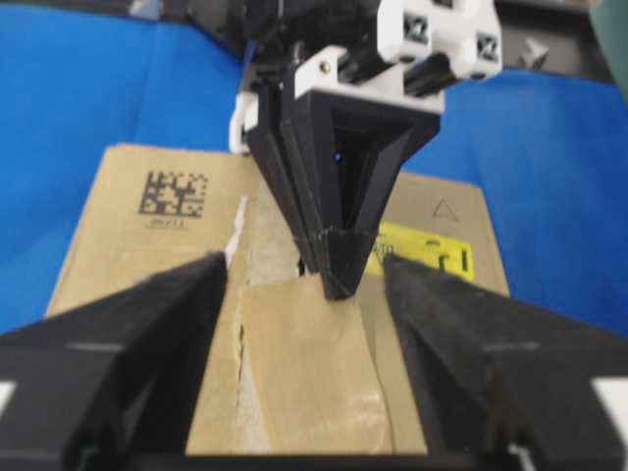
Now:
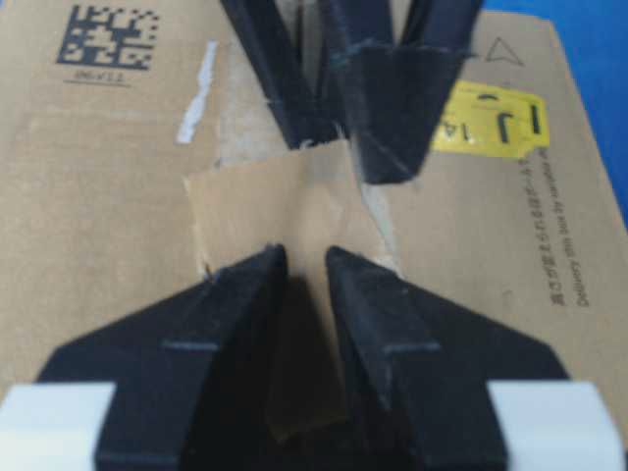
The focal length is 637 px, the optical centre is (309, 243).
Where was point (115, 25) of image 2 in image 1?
[177, 185]
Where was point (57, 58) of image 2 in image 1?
[139, 210]
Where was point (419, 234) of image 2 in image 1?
[382, 336]
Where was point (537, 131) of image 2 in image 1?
[465, 269]
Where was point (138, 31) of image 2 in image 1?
[193, 190]
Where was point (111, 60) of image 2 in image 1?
[175, 210]
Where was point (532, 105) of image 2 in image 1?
[462, 250]
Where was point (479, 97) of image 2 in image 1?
[426, 243]
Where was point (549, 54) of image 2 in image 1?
[477, 213]
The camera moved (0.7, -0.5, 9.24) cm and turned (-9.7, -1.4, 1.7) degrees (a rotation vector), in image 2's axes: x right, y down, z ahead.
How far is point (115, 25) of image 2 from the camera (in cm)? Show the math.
Same point in image 1: (177, 185)
Lens distortion: small
With the camera's turn undone = (177, 185) rotated by (9.7, 1.4, -1.7) degrees = (186, 78)
Shift in x = 186 − 115 = 71 px
Pixels from centre = 186 − 309 = -123 px
Depth = (focal length × move right − pixels from centre × move ahead) ÷ shift = (637 × 0.7 − (-123) × 9.24) ÷ 71 = (445.9 − (-1136.52)) ÷ 71 = 1582.42 ÷ 71 = 22.3 cm
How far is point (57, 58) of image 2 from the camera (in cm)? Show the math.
Same point in image 1: (139, 210)
Lens distortion: small
With the camera's turn undone = (139, 210) rotated by (9.7, 1.4, -1.7) degrees = (149, 105)
Shift in x = 149 − 57 = 92 px
Pixels from centre = 149 − 309 = -160 px
Depth = (focal length × move right − pixels from centre × move ahead) ÷ shift = (637 × 0.7 − (-160) × 9.24) ÷ 92 = (445.9 − (-1478.4)) ÷ 92 = 1924.3 ÷ 92 = 20.9 cm
